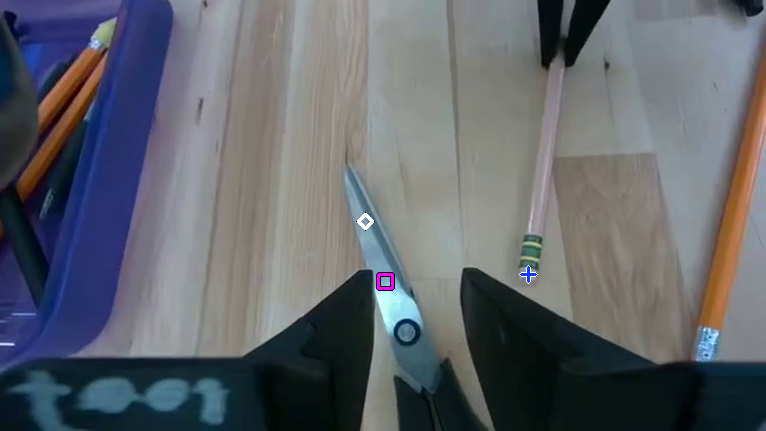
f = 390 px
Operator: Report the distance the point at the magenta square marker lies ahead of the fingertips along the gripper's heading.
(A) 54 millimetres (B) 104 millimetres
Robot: (A)
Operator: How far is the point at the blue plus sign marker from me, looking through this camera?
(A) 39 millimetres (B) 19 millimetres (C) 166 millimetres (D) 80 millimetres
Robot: (C)
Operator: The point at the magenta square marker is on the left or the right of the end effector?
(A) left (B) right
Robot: (A)
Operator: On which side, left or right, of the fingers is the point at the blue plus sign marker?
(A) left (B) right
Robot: (B)
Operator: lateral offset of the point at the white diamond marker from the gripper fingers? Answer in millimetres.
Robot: 20 millimetres to the left
